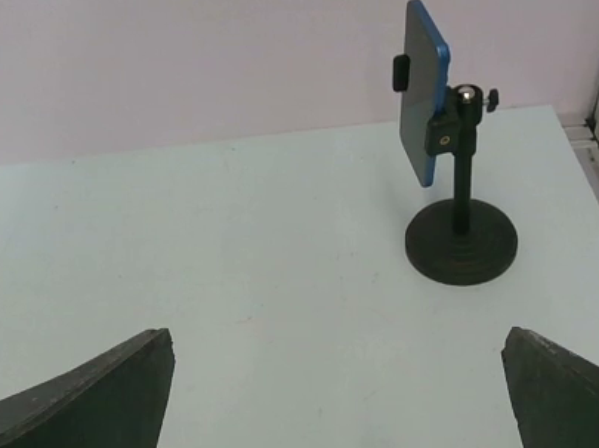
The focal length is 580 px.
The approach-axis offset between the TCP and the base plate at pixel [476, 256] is 0.282 m.
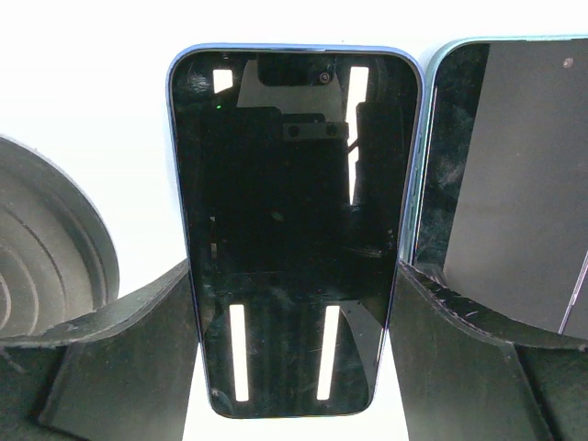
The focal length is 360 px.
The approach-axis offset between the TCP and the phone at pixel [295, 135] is 0.011 m.
